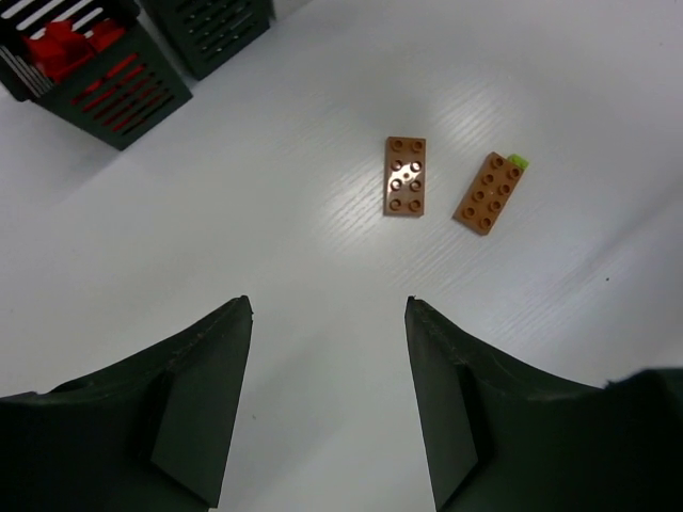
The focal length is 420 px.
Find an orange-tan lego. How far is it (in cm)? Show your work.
Position in the image: (403, 168)
Opposite edges: (403, 216), (406, 138)
Apparent size = √((406 - 403)² + (216 - 138)²) = 78 px
Actual size ≈ 6.4 cm
Depth = focal length × actual size / apparent size = 420 × 6.4 / 78 = 34.5 cm
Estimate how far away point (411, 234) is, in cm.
34.9
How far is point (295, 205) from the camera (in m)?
0.343
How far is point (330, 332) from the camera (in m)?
0.342
